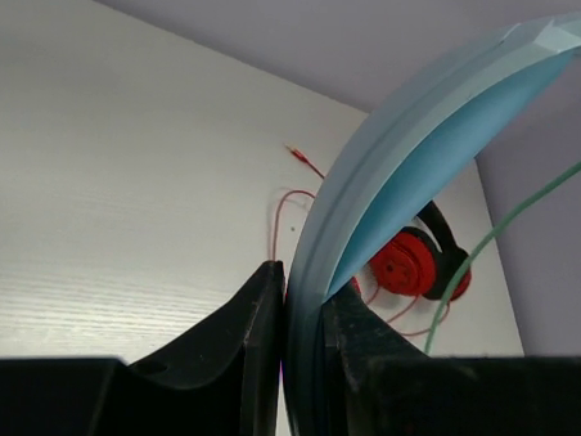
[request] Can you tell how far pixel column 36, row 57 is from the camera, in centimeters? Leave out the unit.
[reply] 48.8
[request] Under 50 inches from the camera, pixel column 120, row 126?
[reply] yes
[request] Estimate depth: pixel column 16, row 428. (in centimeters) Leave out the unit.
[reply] 3.2
